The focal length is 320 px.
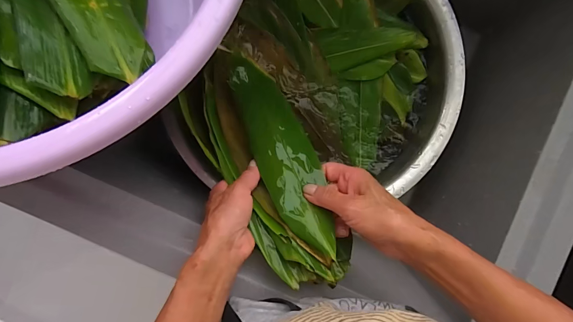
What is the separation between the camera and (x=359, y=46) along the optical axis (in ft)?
1.525

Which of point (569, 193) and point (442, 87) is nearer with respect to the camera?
point (569, 193)

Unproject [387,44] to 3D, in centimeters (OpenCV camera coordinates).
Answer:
(14.5, -16.7, 45.3)

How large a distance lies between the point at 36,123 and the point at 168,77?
0.113 meters

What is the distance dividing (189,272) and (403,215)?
18.8 centimetres

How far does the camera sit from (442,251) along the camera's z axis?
0.257 meters

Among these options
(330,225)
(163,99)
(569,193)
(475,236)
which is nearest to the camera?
(163,99)

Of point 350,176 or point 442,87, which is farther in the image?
point 442,87

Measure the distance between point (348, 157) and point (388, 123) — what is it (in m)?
0.083

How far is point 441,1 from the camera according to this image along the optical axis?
45.1cm

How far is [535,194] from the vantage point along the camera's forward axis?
0.346 m

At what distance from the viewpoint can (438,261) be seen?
26.1 centimetres

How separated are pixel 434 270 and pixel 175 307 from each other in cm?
21.8

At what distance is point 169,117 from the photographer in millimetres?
441

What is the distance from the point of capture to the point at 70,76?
238 mm

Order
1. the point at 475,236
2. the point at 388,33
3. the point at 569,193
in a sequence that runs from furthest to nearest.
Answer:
the point at 388,33, the point at 475,236, the point at 569,193

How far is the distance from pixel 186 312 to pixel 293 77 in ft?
1.169

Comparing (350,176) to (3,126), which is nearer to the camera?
(3,126)

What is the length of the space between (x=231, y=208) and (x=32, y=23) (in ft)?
0.727

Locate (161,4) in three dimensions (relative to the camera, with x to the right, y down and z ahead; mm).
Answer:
(-155, -194, 391)

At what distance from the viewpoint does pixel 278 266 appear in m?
0.304

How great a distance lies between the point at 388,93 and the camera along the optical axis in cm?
48.8

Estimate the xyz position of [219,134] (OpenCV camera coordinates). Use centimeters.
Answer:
(-8.0, -3.1, 37.8)
